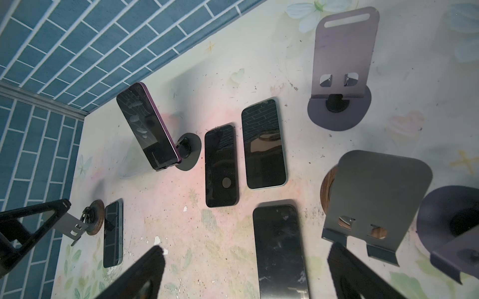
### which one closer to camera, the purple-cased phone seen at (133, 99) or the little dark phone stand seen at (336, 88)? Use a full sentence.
Of the purple-cased phone seen at (133, 99) and the little dark phone stand seen at (336, 88), the lower depth value goes to the little dark phone stand.

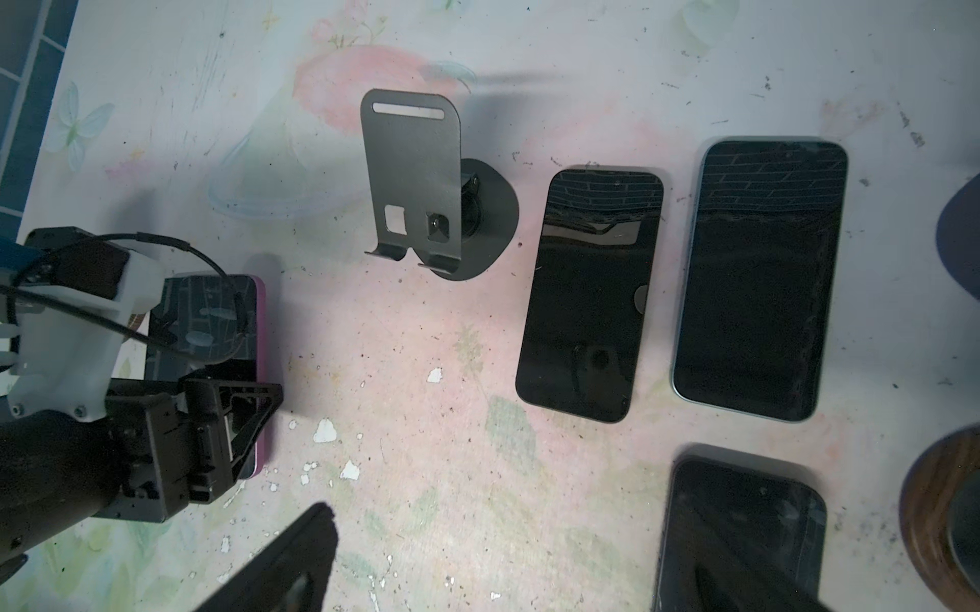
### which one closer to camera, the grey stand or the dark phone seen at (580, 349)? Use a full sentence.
Of the grey stand and the dark phone seen at (580, 349), the lower depth value goes to the grey stand.

